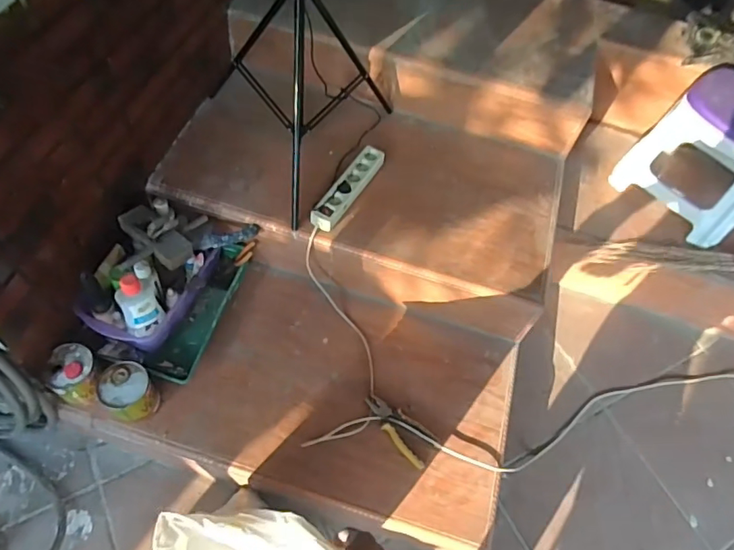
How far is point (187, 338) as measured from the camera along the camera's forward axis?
117.4 cm

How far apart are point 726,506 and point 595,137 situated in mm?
1045

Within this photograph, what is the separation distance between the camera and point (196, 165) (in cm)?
126.6

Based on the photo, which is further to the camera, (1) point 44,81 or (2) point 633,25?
(2) point 633,25

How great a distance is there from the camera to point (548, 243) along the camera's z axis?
1.25 metres

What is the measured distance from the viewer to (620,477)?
123.9cm

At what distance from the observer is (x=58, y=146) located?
3.022 feet

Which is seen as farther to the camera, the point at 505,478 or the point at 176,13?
the point at 505,478

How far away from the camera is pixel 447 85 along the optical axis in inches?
52.27

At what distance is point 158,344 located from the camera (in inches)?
43.80

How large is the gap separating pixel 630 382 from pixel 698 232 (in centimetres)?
44.2

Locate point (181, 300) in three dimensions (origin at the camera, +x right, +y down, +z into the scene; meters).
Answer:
(-0.410, 0.057, 1.142)

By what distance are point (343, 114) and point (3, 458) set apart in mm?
1137

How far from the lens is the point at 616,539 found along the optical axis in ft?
3.87

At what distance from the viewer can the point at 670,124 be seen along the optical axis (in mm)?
1519

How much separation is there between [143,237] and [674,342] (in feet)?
4.69

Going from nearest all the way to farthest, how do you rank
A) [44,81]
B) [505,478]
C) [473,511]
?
[44,81] → [473,511] → [505,478]

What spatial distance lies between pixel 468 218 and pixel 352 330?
39.9 cm

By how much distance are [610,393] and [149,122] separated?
1354 mm

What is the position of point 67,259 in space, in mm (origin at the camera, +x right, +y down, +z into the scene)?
(-600, -32, 1036)

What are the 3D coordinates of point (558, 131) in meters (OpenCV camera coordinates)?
(0.494, -0.371, 1.330)

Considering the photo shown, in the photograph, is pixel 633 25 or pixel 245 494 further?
pixel 633 25

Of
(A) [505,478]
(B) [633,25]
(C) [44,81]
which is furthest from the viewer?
(B) [633,25]
